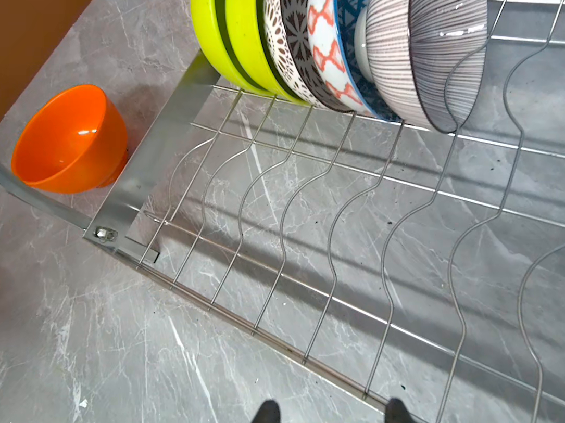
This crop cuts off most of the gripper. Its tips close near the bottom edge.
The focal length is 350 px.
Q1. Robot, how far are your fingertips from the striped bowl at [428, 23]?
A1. About 25.2 centimetres from the striped bowl at [428, 23].

